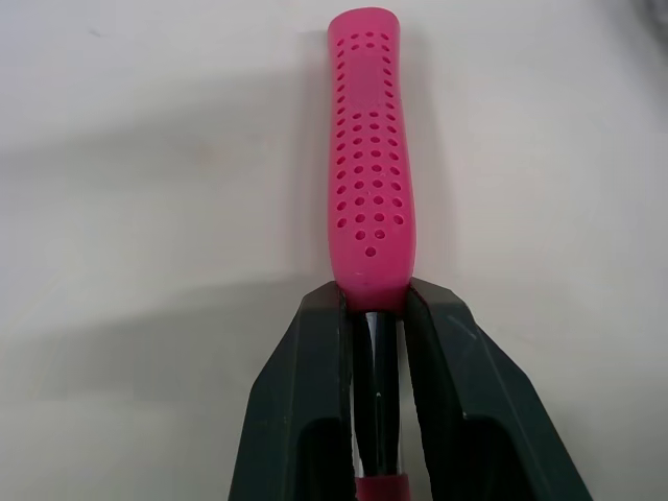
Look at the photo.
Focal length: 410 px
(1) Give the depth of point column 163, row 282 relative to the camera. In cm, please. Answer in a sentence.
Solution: Point column 163, row 282 lies at roughly 10.4 cm from the camera.
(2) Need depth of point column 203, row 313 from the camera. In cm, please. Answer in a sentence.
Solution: From the look of it, point column 203, row 313 is 10.1 cm from the camera.
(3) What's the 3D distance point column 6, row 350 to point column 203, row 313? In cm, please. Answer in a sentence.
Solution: As the crow flies, point column 6, row 350 to point column 203, row 313 is 4.6 cm.
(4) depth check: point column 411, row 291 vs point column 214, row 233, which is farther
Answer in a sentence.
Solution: In terms of distance to the camera, between point column 411, row 291 and point column 214, row 233 the larger belongs to point column 214, row 233.
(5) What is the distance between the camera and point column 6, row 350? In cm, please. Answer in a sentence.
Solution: Looking through the camera, point column 6, row 350 is about 9.5 cm away.
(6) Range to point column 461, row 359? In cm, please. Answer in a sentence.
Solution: The range from the camera to point column 461, row 359 is 6.5 cm.
